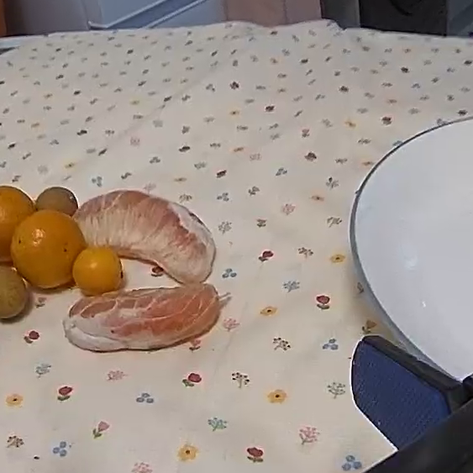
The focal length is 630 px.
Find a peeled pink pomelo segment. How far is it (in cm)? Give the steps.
Position in the image: (146, 227)
Opposite edges: (136, 259), (161, 197)
Size in pixels = √((161 - 136)² + (259 - 197)²) = 67 px
Real size ≈ 3.6 cm
Distance = focal length × real size / size in pixels = 630 × 3.6 / 67 = 33.9 cm
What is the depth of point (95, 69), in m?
0.562
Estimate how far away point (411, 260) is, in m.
0.274
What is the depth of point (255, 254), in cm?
31.9
